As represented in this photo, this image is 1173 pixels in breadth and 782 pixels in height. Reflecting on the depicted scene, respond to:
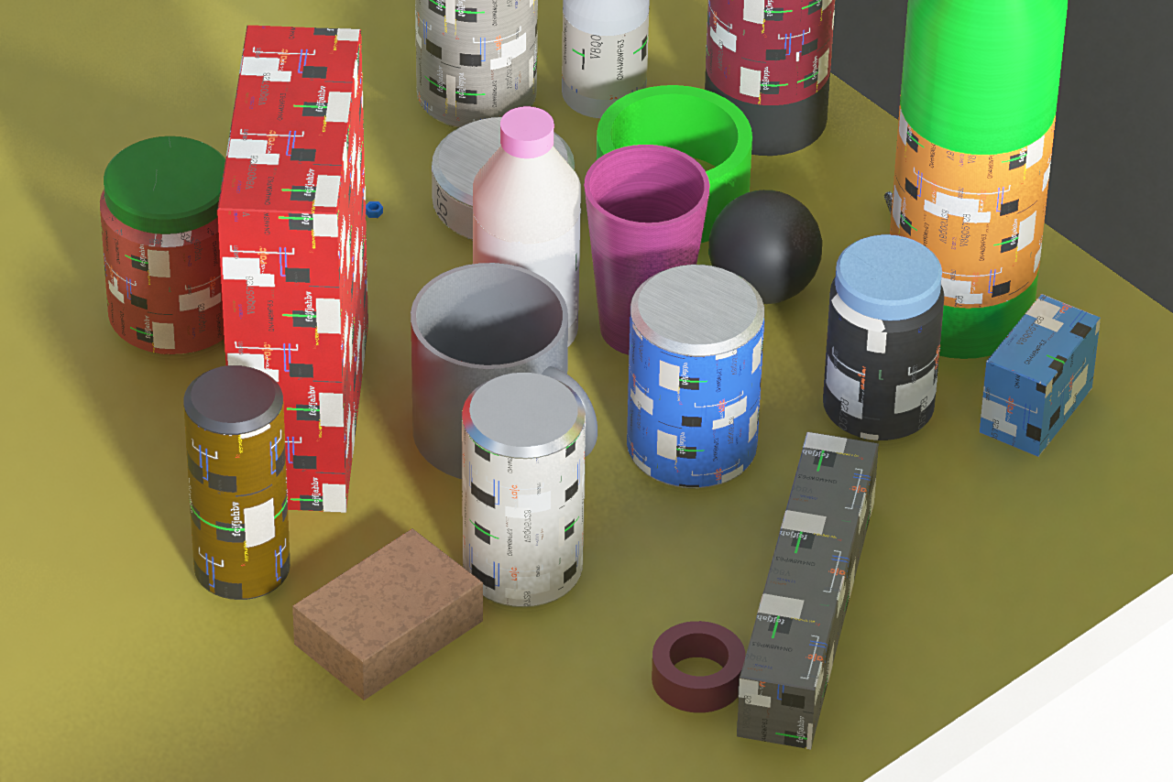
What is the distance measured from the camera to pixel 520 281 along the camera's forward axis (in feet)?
8.609

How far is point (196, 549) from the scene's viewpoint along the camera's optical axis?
99.88 inches

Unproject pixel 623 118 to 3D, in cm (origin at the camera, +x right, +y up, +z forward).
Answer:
(2.2, 16.3, 279.0)

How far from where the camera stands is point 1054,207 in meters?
3.720

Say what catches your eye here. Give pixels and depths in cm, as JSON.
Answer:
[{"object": "box", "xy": [300, 244], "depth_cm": 246.4}, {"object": "can", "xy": [237, 482], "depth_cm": 248.3}]

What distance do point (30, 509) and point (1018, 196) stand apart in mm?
582

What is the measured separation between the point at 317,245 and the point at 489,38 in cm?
36.3

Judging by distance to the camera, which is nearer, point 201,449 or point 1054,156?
point 201,449

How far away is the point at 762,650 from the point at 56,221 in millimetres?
569

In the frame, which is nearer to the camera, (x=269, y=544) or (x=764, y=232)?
(x=269, y=544)

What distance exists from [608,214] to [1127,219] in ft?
3.834

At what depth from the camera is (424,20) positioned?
280.1 centimetres

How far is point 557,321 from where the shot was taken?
261.5 centimetres

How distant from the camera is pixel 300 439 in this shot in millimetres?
2563

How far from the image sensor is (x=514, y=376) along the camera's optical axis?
250.5cm

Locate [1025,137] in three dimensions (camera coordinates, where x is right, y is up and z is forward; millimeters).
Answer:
(245, 141, 2595)

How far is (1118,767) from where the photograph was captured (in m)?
2.202

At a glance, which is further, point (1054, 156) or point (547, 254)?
point (1054, 156)
